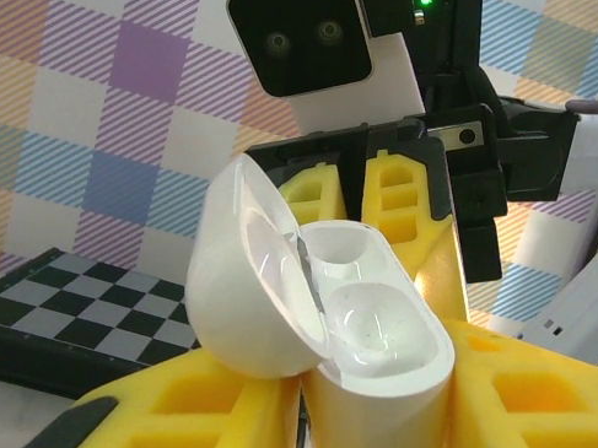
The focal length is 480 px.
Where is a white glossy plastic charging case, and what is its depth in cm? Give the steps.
Pixel: (376, 349)
Endpoints: (204, 206), (443, 435)
Size in the image = √((443 − 204)² + (435 − 206)²) = 331 px
Physical size ≈ 5.0 cm
Distance from the camera = focal length × physical size ÷ size in the image = 480 × 5.0 ÷ 331 = 7.3 cm
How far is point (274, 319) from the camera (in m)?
0.06
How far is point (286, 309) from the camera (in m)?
0.07
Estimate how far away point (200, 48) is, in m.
0.63
